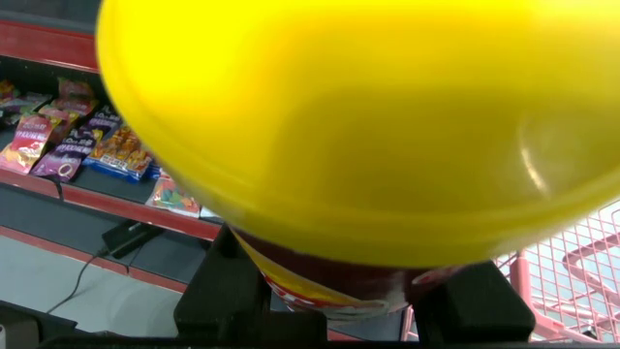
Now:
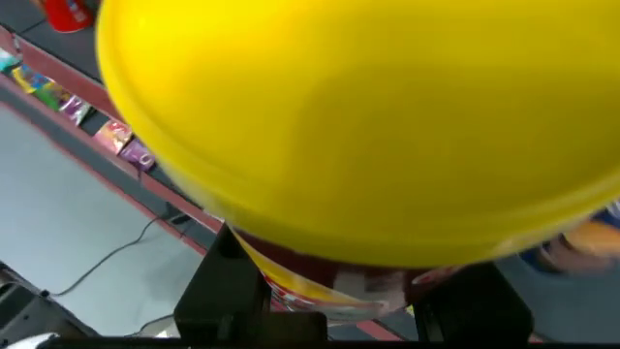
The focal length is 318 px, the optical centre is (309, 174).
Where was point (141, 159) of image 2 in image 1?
[60, 170]
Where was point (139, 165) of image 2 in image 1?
[57, 178]
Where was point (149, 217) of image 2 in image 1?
[82, 260]
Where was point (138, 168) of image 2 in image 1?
[56, 182]
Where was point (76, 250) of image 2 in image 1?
out of view
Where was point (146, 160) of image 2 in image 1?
[66, 170]
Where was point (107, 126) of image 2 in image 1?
[8, 147]
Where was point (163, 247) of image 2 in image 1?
[107, 290]
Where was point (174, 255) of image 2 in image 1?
[123, 295]
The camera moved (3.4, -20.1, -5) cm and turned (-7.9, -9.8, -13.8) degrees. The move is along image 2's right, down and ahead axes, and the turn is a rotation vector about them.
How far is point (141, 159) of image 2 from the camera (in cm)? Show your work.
In image 1: (60, 170)
Lens distortion: small
Corrected for the turn = (60, 170) rotated by (7.9, 9.8, 13.8) degrees = (146, 80)
Disparity in y = 80 - 159 = -79 px
Pixels from centre = 80 - 174 = -94 px
Depth = (focal length · move down - pixels from centre · move ahead) / disparity = (318 · (-20.1) - (-94) · (-5)) / (-79) = (-6391.8 - 470) / (-79) = -6861.8 / (-79) = 86.9 cm
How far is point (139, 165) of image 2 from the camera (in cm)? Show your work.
In image 1: (57, 178)
Lens distortion: small
Corrected for the turn = (57, 178) rotated by (7.9, 9.8, 13.8) degrees = (142, 87)
Disparity in y = 87 - 165 = -78 px
Pixels from centre = 87 - 174 = -87 px
Depth = (focal length · move down - pixels from centre · move ahead) / disparity = (318 · (-20.1) - (-87) · (-5)) / (-78) = (-6391.8 - 435) / (-78) = -6826.8 / (-78) = 87.5 cm
